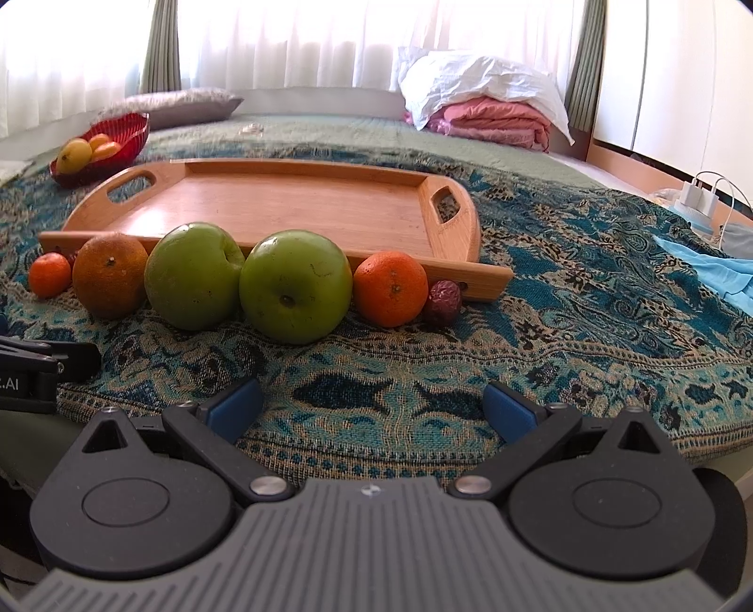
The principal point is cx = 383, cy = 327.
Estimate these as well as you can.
Measured from the camera, what are the coordinates of the green apple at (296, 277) along x forward, y right, z up? Please use cm. (15.4, -3.4, 1.0)
